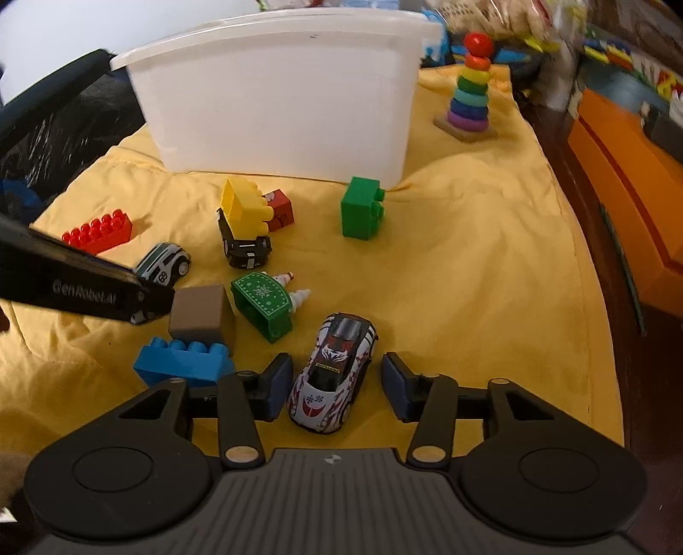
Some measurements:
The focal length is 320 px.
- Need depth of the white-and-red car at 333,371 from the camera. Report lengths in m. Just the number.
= 0.145
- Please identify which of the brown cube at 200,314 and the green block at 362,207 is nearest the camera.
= brown cube
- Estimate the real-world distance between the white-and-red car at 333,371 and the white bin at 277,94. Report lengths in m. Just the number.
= 0.191
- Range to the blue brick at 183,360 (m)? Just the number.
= 0.138
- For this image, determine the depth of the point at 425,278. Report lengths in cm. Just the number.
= 19.5
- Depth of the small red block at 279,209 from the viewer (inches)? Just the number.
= 8.7
